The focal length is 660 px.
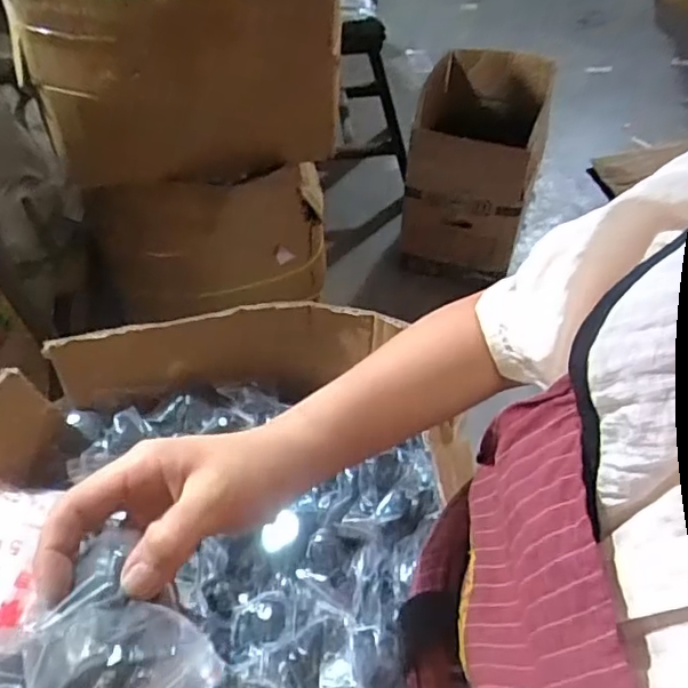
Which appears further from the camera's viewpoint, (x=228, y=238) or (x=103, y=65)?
(x=228, y=238)

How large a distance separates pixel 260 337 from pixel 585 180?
159.3 cm

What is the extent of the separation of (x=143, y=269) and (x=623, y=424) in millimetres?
1334

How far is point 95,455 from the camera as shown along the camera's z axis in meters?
0.801

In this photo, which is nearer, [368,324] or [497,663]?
[497,663]

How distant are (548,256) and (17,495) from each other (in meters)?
0.620

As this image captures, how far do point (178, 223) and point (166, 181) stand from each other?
0.371 ft

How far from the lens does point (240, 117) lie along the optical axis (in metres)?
1.164

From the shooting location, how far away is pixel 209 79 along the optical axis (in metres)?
1.073

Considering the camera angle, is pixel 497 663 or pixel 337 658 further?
pixel 337 658

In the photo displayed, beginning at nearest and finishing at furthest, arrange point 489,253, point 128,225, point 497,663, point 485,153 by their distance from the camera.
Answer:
point 497,663 < point 128,225 < point 485,153 < point 489,253

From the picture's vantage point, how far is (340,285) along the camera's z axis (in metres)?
1.819

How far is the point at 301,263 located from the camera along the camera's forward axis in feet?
5.310

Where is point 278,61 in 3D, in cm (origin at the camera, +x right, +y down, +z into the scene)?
(-10.6, -45.6, 106.9)

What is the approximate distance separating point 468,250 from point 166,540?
1.503 m

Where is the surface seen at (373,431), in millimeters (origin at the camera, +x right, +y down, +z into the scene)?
(19, 57, 432)

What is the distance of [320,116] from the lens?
1.225 metres

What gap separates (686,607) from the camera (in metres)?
0.248

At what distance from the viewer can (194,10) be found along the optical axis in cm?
97.8

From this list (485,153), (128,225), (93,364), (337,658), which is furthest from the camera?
(485,153)

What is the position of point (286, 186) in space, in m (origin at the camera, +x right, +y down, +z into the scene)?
(-0.120, -0.328, 1.383)

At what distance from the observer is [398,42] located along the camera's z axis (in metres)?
2.575

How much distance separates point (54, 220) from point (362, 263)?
790 mm
